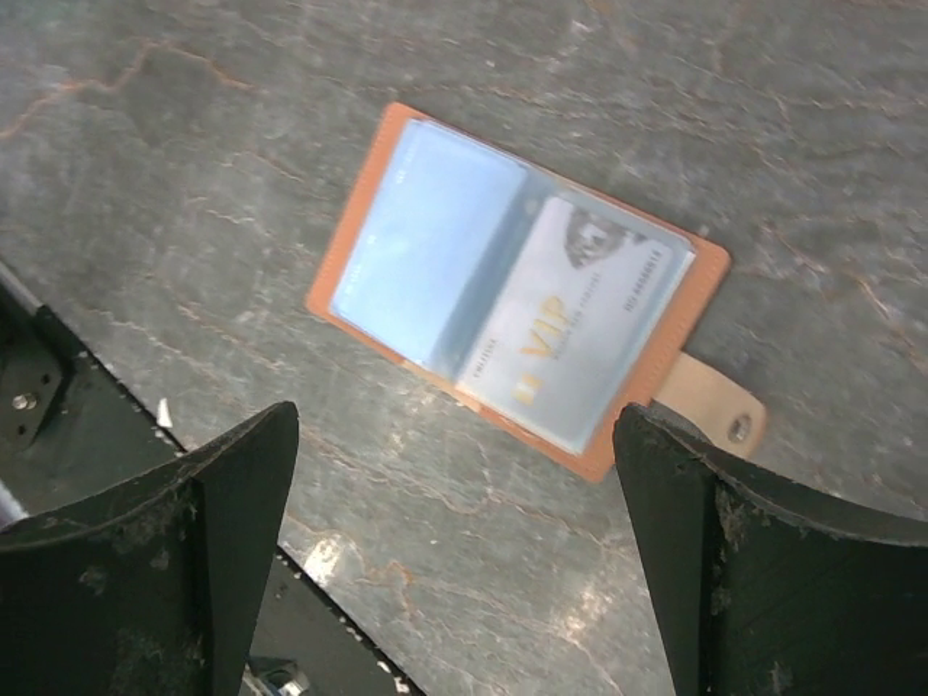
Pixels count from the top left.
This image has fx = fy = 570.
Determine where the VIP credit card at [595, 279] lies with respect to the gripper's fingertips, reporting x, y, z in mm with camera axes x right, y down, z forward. (55, -45, 73)
